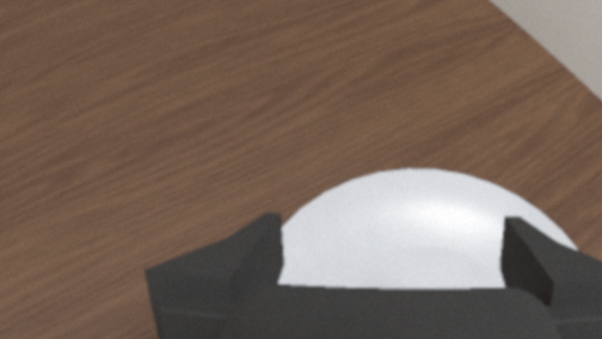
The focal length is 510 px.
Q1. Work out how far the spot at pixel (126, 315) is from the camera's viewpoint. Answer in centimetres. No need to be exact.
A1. 22

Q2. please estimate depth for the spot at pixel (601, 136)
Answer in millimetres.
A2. 282

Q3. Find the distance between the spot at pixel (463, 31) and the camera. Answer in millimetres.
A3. 332

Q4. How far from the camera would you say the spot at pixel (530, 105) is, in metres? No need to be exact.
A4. 0.30

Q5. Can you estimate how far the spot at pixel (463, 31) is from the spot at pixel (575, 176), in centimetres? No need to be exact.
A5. 13

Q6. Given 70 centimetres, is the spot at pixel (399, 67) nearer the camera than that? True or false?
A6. True.

